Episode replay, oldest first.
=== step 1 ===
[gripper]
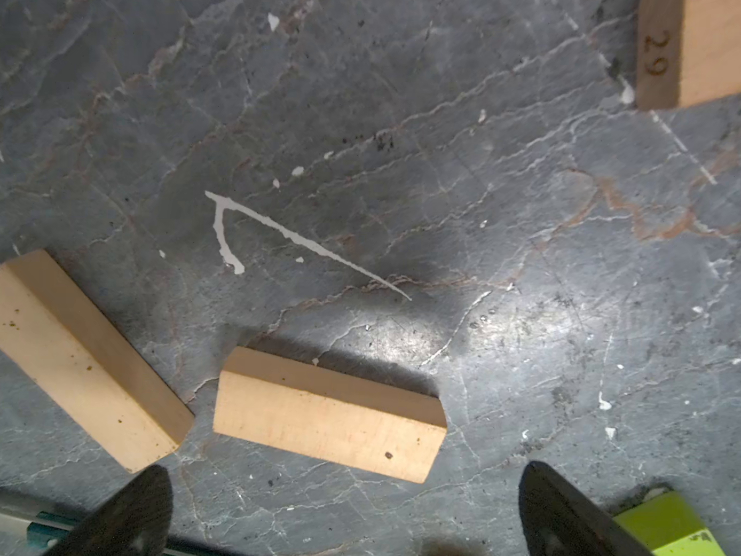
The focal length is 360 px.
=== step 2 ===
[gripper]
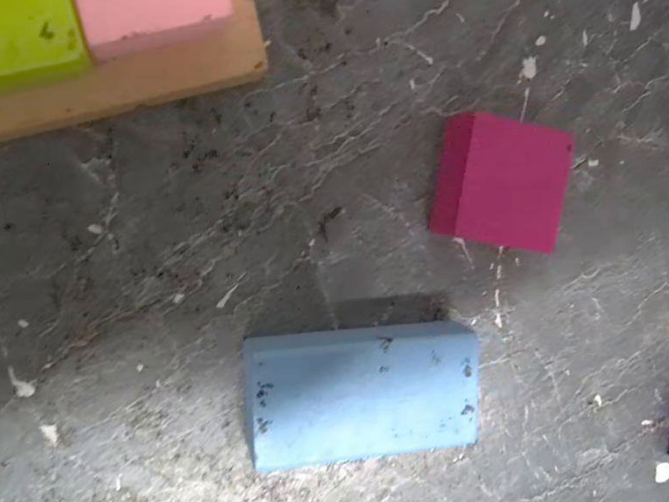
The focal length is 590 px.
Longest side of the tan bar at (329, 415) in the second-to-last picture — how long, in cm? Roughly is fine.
8 centimeters.
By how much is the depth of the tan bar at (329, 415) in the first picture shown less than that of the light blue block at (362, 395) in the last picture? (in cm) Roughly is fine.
3 centimeters.
